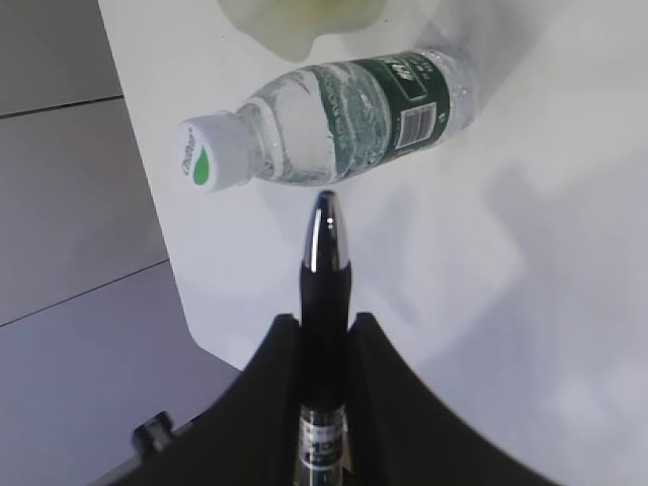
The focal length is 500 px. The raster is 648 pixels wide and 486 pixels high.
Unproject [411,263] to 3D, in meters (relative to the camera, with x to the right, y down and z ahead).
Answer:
(0.066, 0.031, 0.383)

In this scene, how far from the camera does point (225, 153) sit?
0.197m

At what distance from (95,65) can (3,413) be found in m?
0.766

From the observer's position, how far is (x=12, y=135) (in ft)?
3.268

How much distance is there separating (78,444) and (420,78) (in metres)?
1.251

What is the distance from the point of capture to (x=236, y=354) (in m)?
0.681

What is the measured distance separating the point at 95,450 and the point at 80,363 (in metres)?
0.223

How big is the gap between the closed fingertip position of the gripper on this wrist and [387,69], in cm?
17.3

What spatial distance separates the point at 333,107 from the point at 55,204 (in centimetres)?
103.6

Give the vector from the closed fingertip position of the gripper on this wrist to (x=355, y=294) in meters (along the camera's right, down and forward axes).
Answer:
(0.028, 0.038, 0.326)

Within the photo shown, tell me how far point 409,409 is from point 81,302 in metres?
1.231

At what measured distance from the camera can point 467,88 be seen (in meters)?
0.294

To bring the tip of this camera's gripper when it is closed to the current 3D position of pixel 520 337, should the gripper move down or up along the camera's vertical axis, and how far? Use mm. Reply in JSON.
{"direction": "down", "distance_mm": 50}

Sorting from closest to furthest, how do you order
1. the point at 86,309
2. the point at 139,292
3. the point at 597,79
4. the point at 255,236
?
the point at 597,79 < the point at 255,236 < the point at 86,309 < the point at 139,292

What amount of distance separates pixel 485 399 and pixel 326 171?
0.789 feet

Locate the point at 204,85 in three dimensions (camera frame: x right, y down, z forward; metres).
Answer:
(-0.127, -0.144, 0.521)

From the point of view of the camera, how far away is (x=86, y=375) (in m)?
1.173

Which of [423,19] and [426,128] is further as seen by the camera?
[423,19]

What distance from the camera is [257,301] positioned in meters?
0.588

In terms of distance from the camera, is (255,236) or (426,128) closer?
(426,128)

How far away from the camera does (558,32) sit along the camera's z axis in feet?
0.840

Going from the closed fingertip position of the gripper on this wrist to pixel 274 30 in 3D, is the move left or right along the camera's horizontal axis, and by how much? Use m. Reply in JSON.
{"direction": "left", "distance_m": 0.033}

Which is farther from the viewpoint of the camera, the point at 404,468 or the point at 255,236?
the point at 255,236

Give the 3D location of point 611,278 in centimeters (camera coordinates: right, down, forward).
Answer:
(15.7, 3.1, 27.7)

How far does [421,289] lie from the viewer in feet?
1.262

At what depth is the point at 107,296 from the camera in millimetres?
1204

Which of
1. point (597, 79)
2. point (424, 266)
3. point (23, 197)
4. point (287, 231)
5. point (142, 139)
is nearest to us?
point (597, 79)
